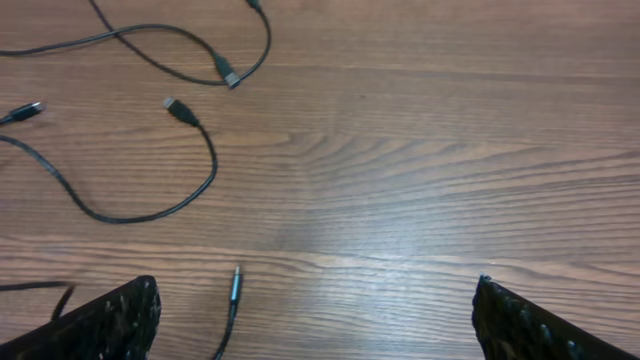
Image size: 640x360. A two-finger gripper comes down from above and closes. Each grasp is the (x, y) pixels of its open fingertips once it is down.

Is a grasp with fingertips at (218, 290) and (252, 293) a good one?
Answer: Yes

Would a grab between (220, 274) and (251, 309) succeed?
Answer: No

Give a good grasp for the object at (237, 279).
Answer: [[219, 287], [253, 289]]

